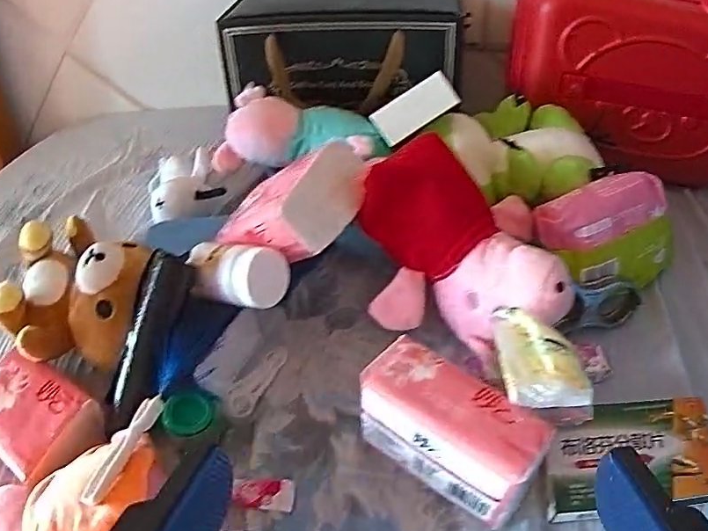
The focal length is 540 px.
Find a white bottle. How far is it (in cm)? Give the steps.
Location: (237, 275)
Opposite edges: (235, 304), (241, 245)
Apparent span = sqrt((241 - 235)^2 + (304 - 245)^2) = 59 px
True span ≈ 4.2 cm
Distance = focal length * true span / apparent span = 540 * 4.2 / 59 = 38.4 cm
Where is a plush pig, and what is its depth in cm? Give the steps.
Location: (422, 207)
Opposite edges: (383, 325), (494, 215)
Apparent span = sqrt((494 - 383)^2 + (325 - 215)^2) = 156 px
True span ≈ 12.1 cm
Distance = focal length * true span / apparent span = 540 * 12.1 / 156 = 41.9 cm
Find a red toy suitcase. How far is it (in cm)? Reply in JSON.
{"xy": [662, 69], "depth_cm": 48.5}
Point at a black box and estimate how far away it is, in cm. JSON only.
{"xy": [330, 37], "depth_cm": 53.7}
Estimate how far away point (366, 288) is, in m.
0.489
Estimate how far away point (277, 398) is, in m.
0.410
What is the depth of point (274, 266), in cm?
37.7
